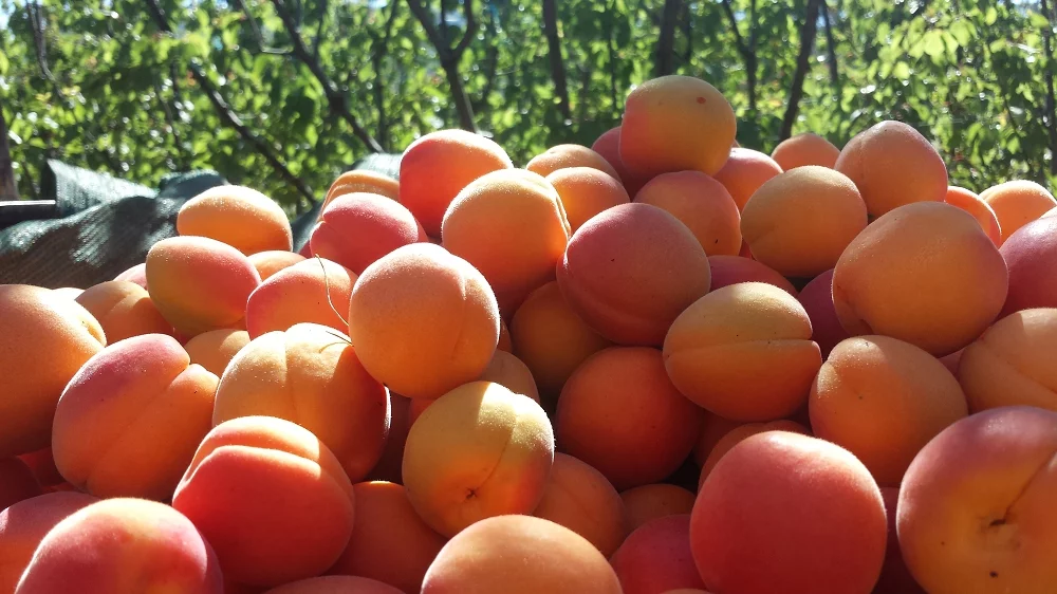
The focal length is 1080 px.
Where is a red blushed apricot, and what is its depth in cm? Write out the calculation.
Pixel: (123, 553)
Edge pixels: (34, 555), (214, 553)
Span in pixels = √((214 − 34)² + (555 − 553)²) = 180 px
Real span ≈ 4.4 cm
Distance from the camera = focal length × real span ÷ span in pixels = 1080 × 4.4 ÷ 180 = 26.4 cm
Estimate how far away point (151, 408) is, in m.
0.347
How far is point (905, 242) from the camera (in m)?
0.351
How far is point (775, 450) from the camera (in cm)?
28.8
